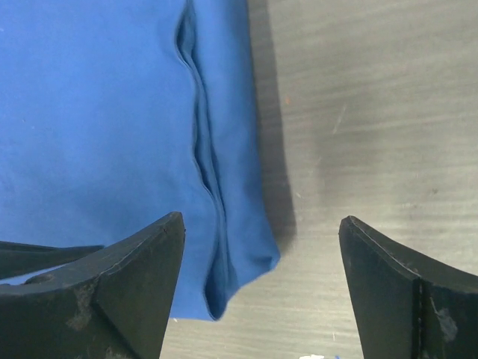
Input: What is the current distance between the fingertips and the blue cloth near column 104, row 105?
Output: Around 24 cm to the blue cloth near column 104, row 105.
